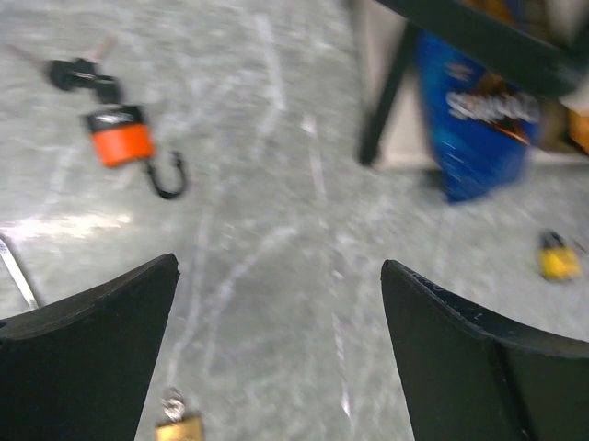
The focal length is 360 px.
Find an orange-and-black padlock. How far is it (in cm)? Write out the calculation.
Location: (120, 129)
Edge pixels: (101, 110), (174, 197)
Size in the image = √((174 - 101)² + (197 - 110)²) = 114 px
Real size ≈ 9.0 cm
Distance from the camera = focal length × real size / size in the image = 360 × 9.0 / 114 = 28.4 cm
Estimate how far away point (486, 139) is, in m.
0.400
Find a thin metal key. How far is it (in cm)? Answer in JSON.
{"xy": [21, 282], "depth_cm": 27.6}
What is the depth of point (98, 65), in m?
0.306
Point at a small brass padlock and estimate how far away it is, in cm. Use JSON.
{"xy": [182, 427], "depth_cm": 30.8}
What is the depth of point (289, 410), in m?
0.358
